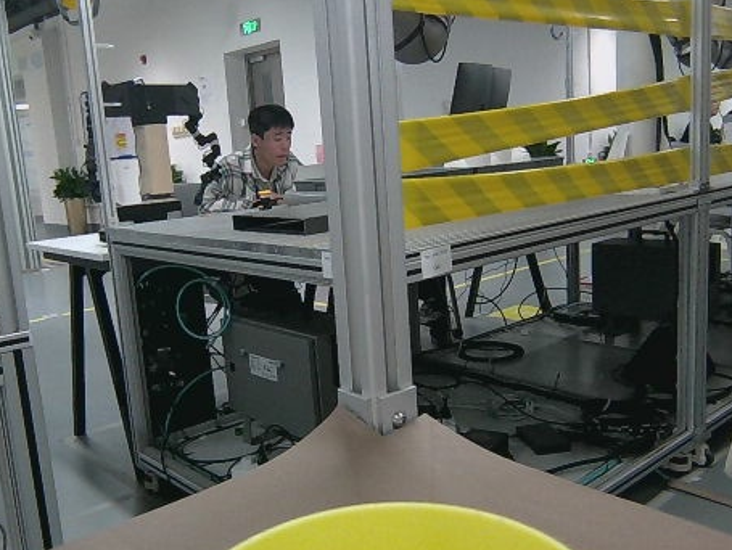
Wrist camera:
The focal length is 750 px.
[INFO] the point at (x=448, y=492) depth value: 0.4 m
[INFO] the point at (x=232, y=259) or the point at (x=687, y=444) farther away: The point at (x=687, y=444)
[INFO] the point at (x=234, y=373) depth estimate: 2.3 m
[INFO] camera-to-point at (x=678, y=32) distance: 1.9 m
[INFO] distance from the point at (x=448, y=492) to the point at (x=670, y=211): 1.7 m
